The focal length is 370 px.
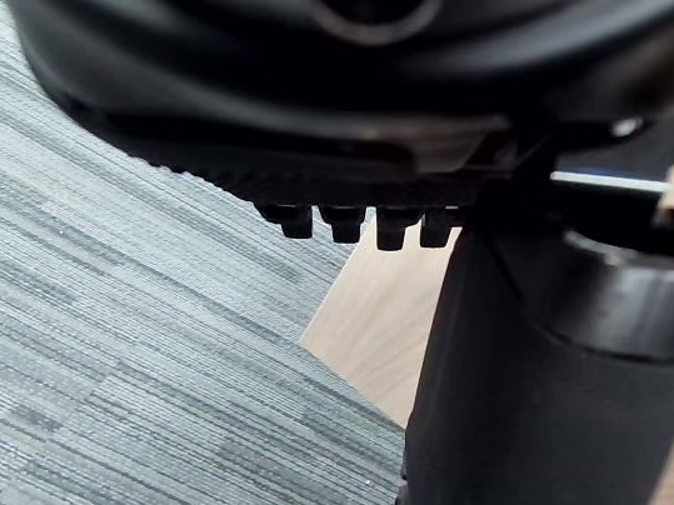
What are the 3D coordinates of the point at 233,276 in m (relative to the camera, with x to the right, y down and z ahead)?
(-0.161, 0.039, 0.599)

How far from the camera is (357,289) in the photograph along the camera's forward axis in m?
0.387

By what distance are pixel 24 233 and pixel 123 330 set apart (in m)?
0.190

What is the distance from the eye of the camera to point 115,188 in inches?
24.63

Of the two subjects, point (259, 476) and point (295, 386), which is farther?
point (295, 386)

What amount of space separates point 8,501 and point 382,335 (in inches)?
15.32

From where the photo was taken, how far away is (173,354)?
0.497 meters

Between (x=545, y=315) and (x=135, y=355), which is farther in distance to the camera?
(x=135, y=355)

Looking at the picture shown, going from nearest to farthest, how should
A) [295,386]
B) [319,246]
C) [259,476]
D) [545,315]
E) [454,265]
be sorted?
1. [545,315]
2. [454,265]
3. [259,476]
4. [295,386]
5. [319,246]

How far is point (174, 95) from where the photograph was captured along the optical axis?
0.158ft

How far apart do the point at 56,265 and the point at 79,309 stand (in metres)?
0.073

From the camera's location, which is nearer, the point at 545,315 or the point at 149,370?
the point at 545,315

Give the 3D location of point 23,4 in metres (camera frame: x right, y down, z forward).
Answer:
(-0.033, -0.027, 0.043)

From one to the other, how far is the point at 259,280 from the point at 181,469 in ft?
0.908

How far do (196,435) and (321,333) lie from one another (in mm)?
187

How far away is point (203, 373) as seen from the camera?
0.494 metres

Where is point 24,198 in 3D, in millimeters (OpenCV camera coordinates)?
(-431, -74, 562)

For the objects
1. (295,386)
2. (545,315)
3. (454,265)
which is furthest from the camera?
(295,386)

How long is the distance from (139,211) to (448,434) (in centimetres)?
65.1

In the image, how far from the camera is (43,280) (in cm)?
50.1

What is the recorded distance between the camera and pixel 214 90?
0.047 metres

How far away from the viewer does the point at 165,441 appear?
17.11 inches

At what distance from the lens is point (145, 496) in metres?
0.397
